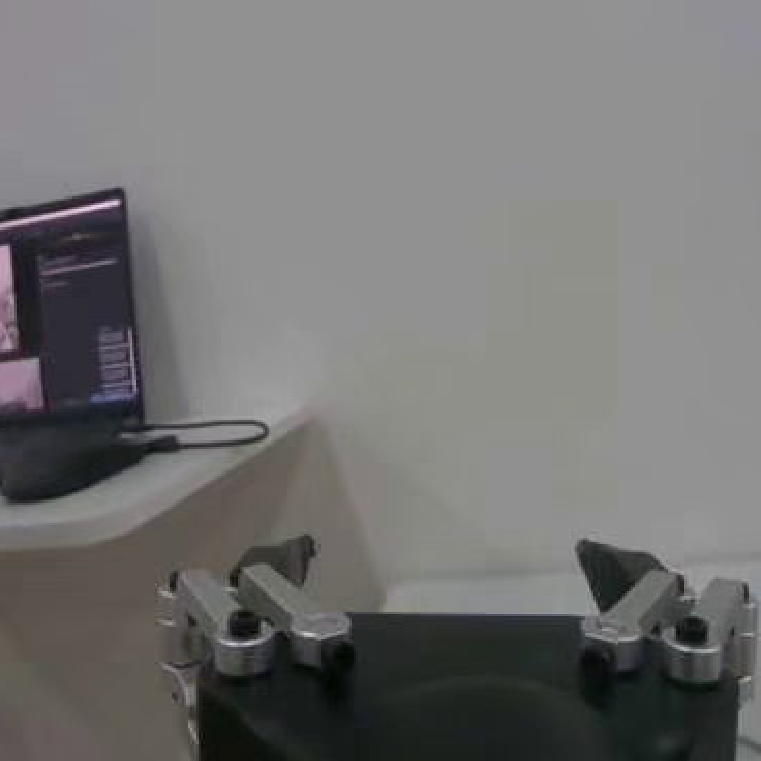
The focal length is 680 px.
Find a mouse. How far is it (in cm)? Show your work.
Location: (58, 466)
Edges: (0, 479), (145, 446)
Apparent size = √((145 − 0)² + (479 − 446)²) = 149 px
True size ≈ 10.4 cm
Depth = focal length × true size ÷ apparent size = 680 × 10.4 ÷ 149 = 47.5 cm
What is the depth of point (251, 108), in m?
0.699
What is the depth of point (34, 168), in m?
0.750
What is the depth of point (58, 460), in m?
0.467
